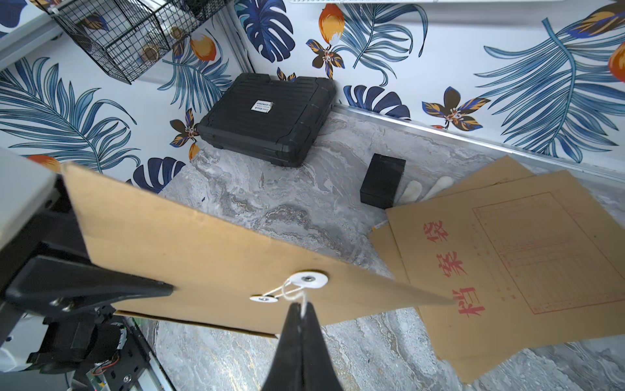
Tell me the actual length of the small black box @ (378, 189). Answer in centimeters. Answer: 10.9
How far is the white disc @ (313, 280) from the small black box @ (378, 189) (centimeters)? Answer: 35.3
distance from camera to the small black box @ (378, 189) (centimeters)? Answer: 45.9
Depth reading at the white disc @ (313, 280) (centimeters)? Answer: 14.6
